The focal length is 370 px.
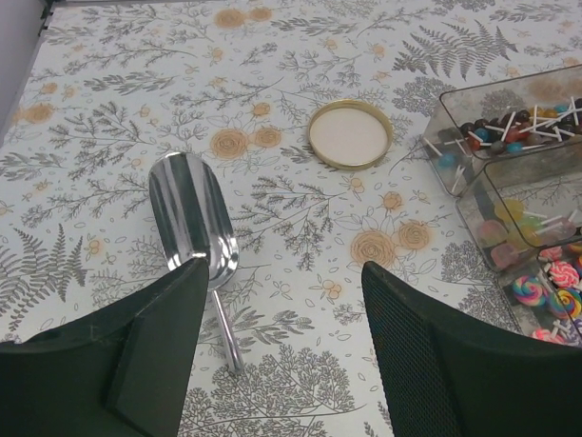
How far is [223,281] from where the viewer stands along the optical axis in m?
0.305

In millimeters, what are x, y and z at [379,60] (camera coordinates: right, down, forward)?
(105, -187, 443)

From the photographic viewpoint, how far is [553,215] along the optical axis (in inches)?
13.66

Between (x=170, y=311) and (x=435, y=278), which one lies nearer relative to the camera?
(x=170, y=311)

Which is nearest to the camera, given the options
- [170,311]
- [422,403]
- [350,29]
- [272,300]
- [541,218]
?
[422,403]

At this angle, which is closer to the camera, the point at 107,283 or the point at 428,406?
the point at 428,406

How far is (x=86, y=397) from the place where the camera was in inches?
2.39

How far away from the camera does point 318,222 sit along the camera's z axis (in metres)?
0.346

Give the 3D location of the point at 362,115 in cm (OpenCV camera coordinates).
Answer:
(7.7, -11.0, 40.2)

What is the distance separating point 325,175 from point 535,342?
1.001 ft

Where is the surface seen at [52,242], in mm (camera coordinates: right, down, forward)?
(-221, 22, 339)

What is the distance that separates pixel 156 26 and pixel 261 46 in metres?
0.143

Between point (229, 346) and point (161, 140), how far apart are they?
0.741 feet

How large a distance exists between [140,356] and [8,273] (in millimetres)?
327

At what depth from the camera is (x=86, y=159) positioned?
382 millimetres

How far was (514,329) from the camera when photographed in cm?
30.0

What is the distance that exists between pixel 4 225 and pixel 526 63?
58.8 cm

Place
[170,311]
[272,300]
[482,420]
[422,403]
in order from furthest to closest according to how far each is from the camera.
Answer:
[272,300], [170,311], [422,403], [482,420]

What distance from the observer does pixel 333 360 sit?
291 mm

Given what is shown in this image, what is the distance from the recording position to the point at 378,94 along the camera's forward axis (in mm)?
418

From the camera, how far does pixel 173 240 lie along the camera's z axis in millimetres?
300

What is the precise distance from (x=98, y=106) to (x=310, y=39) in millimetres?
262

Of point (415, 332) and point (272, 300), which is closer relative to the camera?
point (415, 332)
